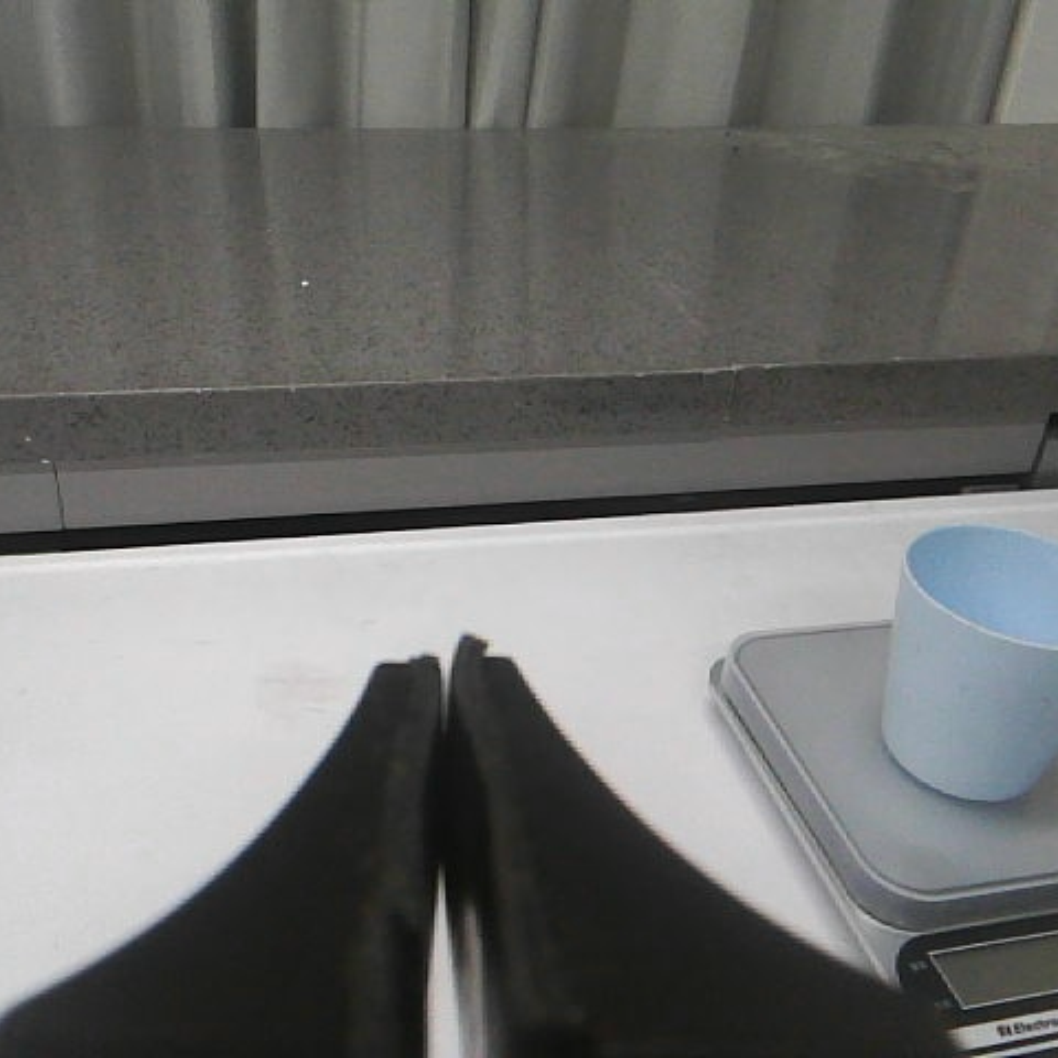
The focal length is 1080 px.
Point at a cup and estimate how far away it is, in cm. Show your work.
Location: (981, 662)
Opposite edges: (951, 794), (1036, 537)
Size in pixels = √((1036 - 951)² + (794 - 537)²) = 271 px
Actual size ≈ 10.0 cm
Distance = focal length · actual size / size in pixels = 1080 · 10.0 / 271 = 39.9 cm
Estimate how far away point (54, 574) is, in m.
0.58
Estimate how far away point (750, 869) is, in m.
0.42
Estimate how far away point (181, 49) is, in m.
1.06
